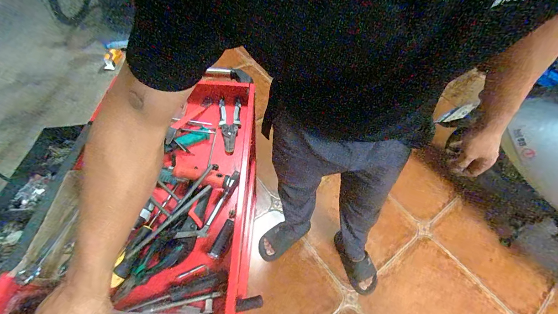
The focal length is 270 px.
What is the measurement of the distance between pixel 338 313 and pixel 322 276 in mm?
137

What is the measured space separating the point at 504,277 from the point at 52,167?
1.573m

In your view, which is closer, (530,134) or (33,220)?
(33,220)

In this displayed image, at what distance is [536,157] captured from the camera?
883mm

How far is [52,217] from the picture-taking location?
17.97 inches

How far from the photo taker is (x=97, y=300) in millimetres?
315

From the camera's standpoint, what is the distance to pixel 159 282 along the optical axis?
45.9cm

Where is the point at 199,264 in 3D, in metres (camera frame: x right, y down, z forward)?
(-0.144, 0.195, 0.488)

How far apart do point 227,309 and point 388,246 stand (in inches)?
37.51

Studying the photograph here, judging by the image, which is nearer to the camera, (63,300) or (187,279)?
(63,300)

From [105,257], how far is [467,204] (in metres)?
1.473

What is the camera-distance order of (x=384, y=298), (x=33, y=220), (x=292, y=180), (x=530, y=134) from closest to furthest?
(x=33, y=220), (x=292, y=180), (x=530, y=134), (x=384, y=298)

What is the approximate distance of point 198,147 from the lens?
2.043 ft

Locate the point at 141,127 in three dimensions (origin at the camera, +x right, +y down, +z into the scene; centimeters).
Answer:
(-16.3, -3.6, 31.9)

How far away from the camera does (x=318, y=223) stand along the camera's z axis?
3.863 ft

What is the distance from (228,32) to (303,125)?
0.844 ft

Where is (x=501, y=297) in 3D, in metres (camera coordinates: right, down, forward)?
(0.878, 0.557, 1.063)

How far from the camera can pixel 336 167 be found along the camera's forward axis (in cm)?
65.3

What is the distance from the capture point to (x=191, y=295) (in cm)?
44.5

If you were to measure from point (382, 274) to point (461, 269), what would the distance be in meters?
0.335

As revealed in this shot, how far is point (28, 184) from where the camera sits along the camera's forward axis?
1.721 feet

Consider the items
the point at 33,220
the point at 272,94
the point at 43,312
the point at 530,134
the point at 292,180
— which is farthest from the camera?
the point at 530,134

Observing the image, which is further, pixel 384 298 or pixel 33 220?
pixel 384 298
